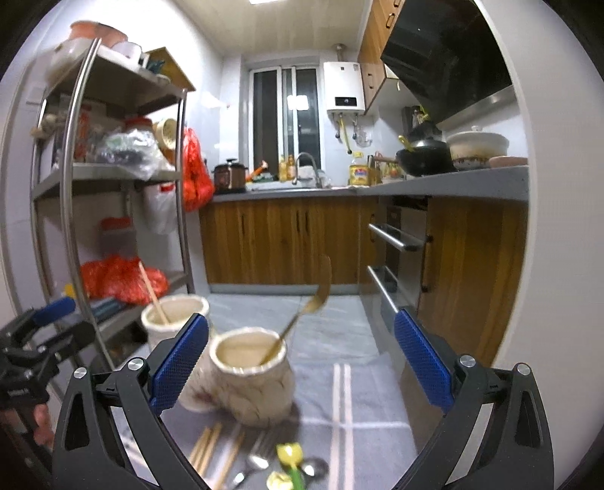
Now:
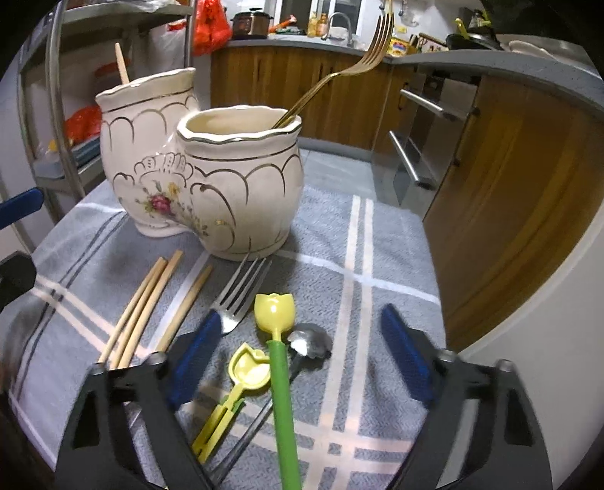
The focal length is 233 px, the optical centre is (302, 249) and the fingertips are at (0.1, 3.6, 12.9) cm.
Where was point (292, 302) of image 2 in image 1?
[300, 447]
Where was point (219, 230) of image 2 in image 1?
[248, 414]
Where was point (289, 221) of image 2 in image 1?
[290, 402]
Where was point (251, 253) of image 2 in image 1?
[270, 422]
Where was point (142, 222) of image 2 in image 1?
[189, 404]
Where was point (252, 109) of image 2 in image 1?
[251, 334]
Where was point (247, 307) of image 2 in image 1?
[272, 453]
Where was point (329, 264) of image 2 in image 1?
[322, 421]
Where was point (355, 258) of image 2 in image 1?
[339, 414]
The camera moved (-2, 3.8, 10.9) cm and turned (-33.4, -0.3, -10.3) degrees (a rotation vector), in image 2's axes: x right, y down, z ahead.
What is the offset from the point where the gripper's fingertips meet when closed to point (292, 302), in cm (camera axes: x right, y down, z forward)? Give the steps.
Same point in image 1: (300, 447)
Lens distortion: too large to triangulate
Estimated depth ≈ 13.6 cm
Right of the camera = (x - centre x) * depth / focal length = (292 - 302) * 13.6 / 233 = -0.6 cm
Down from the camera = (y - centre y) * depth / focal length = (302 - 249) * 13.6 / 233 = 3.1 cm
From the fingertips = (right, down, depth) - fingertips = (-0.6, 3.1, 13.6) - (0.1, 3.6, 12.9) = (-0.7, -0.5, 0.7) cm
Between the fingers? maybe
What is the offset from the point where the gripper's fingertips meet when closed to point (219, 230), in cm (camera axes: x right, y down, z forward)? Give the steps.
Same point in image 1: (248, 414)
Lens distortion: too large to triangulate
Estimated depth ≈ 13.6 cm
Right of the camera ≈ -5.1 cm
Down from the camera ≈ -1.1 cm
From the fingertips = (right, down, depth) - fingertips = (-5.1, -1.1, 13.6) - (0.1, 3.6, 12.9) = (-5.2, -4.7, 0.7) cm
Between the fingers? no
